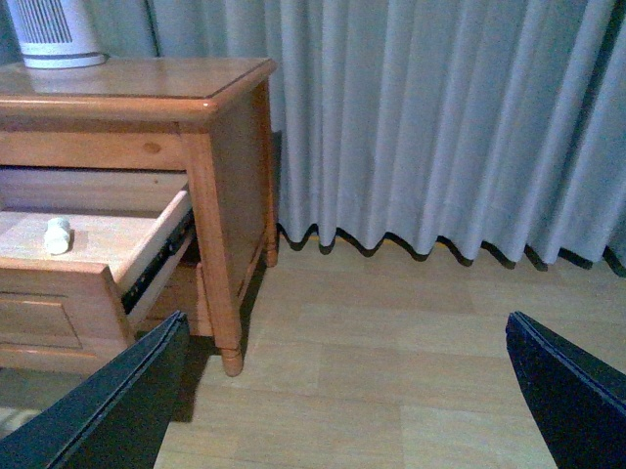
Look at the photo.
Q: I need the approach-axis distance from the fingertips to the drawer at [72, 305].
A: 0.186 meters
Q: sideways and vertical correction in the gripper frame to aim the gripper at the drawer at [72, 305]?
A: 0.218 meters left, 0.149 meters down
